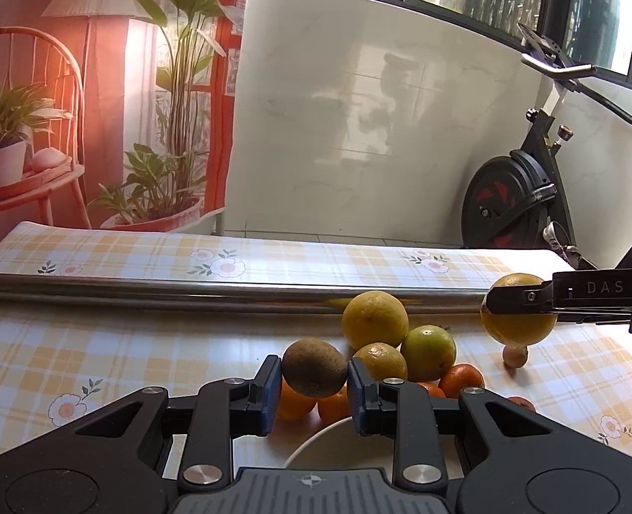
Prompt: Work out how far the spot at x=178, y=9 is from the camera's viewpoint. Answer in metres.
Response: 0.740 metres

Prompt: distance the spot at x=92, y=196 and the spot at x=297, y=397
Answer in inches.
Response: 31.9 inches

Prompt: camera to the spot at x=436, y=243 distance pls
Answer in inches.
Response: 66.7 inches

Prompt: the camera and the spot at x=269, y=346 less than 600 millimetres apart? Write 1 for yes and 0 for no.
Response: 1

